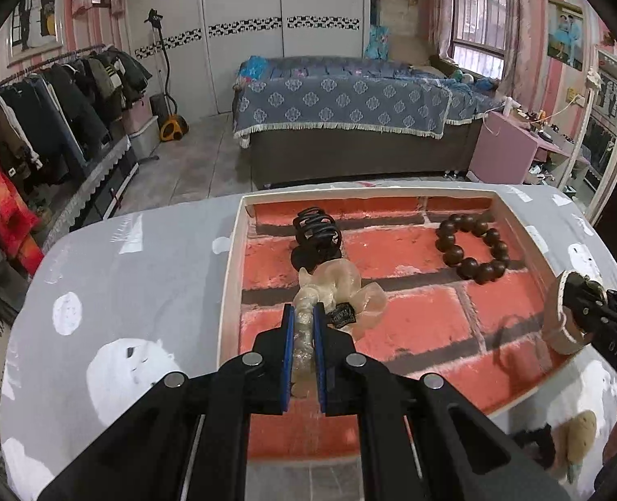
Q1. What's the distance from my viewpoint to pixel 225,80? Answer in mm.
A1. 2465

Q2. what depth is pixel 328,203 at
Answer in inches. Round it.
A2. 11

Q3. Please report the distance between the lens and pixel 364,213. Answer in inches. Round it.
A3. 11

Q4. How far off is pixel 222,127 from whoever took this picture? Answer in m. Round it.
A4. 2.47

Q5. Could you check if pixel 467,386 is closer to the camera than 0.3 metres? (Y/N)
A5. Y

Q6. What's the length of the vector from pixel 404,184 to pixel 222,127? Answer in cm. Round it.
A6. 273

